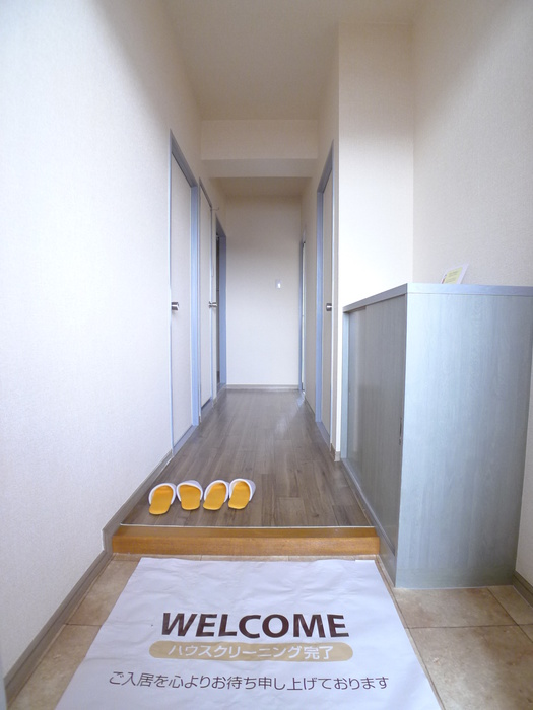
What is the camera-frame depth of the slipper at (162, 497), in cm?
200.8
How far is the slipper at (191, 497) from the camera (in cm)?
205.0
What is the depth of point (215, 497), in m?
2.016
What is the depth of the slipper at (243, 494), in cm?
205.4
